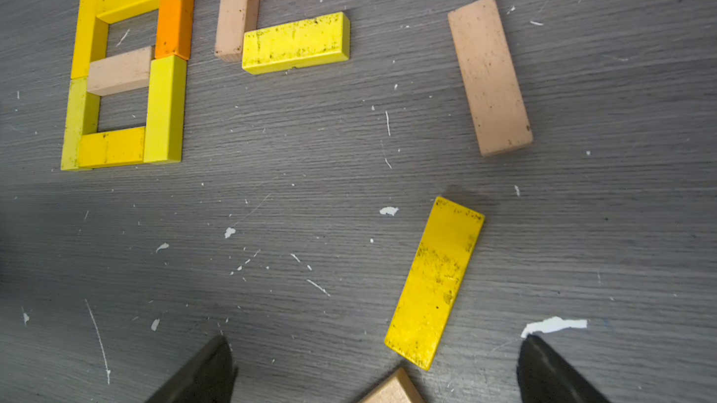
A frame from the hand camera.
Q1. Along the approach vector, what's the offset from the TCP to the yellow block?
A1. 84mm

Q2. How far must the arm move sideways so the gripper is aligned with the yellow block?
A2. right: 29mm

